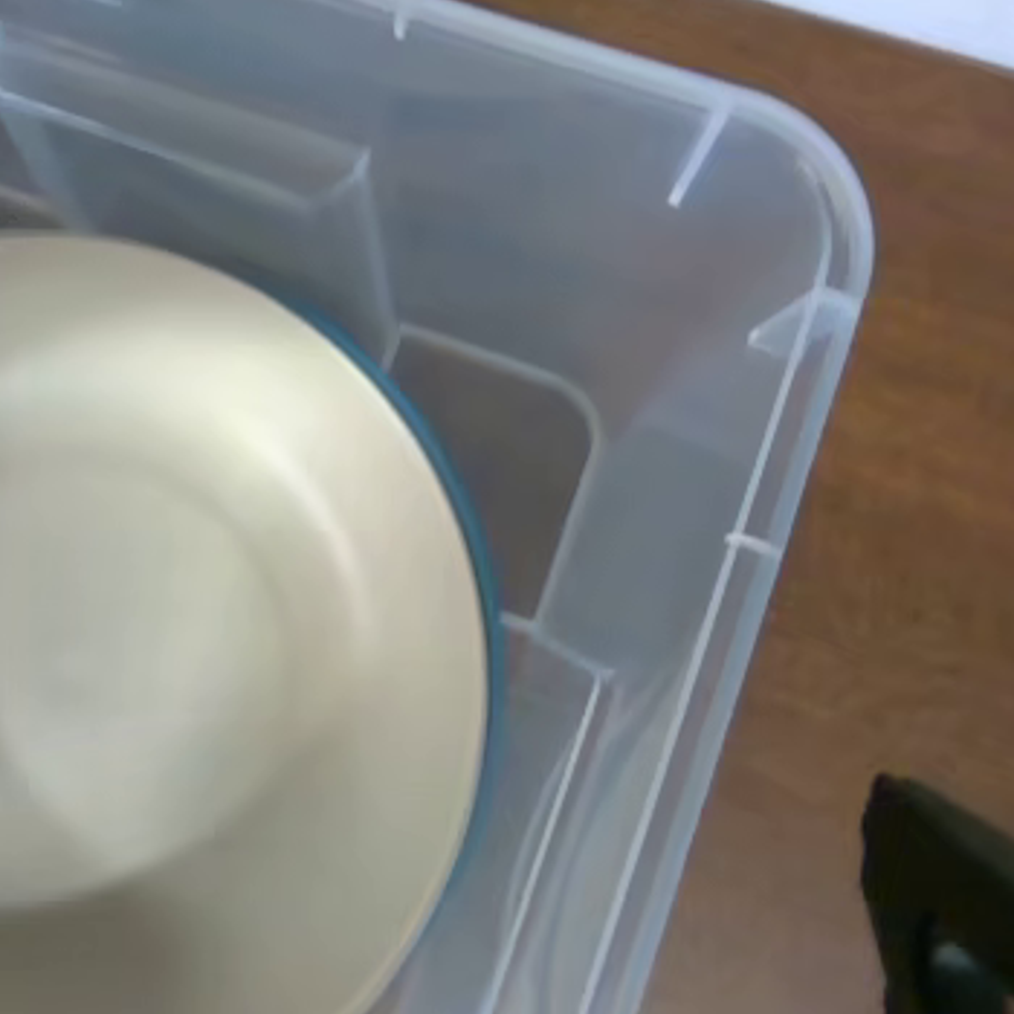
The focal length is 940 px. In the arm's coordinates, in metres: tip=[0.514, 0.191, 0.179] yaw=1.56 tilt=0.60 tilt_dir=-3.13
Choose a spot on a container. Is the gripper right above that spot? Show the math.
Container: pixel (569, 221)
Spot straight below the gripper: (399, 733)
Error right in the image ≈ 0.036 m
Error up in the image ≈ 0.109 m
Image right, in the arm's axes = (cos(yaw), sin(yaw)) = (cos(1.56), sin(1.56)) = (0.011, 1.000)
Image up, in the arm's axes = (-sin(yaw), cos(yaw)) = (-1.000, 0.011)
Move = error right * image right + error up * image up = 0.036 * (0.011, 1.000) + 0.109 * (-1.000, 0.011) = (-0.109, 0.037) m
Goal = tip + move = (0.514, 0.191) + (-0.109, 0.037) = (0.405, 0.228) m
Distance to move = sqrt((-0.109)^2 + 0.037^2) = 0.115 m
Lined up (within 0.02 m)? 0.115 >= 0.02, so no
